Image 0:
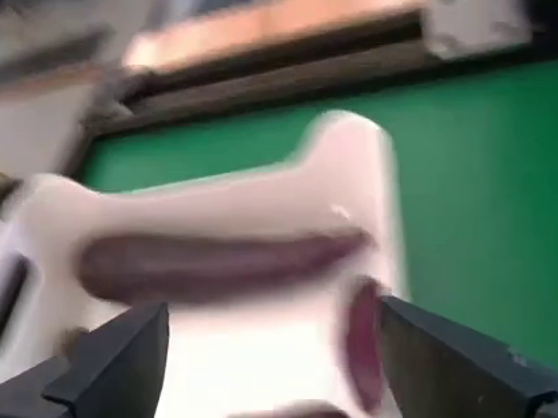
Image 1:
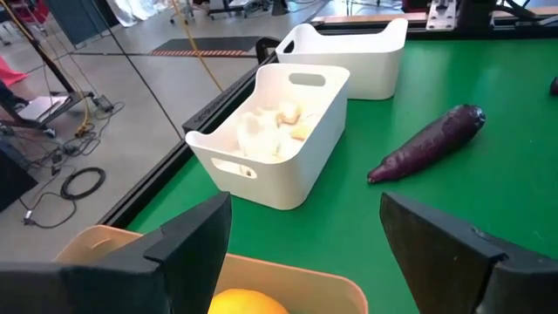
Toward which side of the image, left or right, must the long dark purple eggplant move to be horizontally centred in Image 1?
left
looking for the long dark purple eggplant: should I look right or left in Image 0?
left
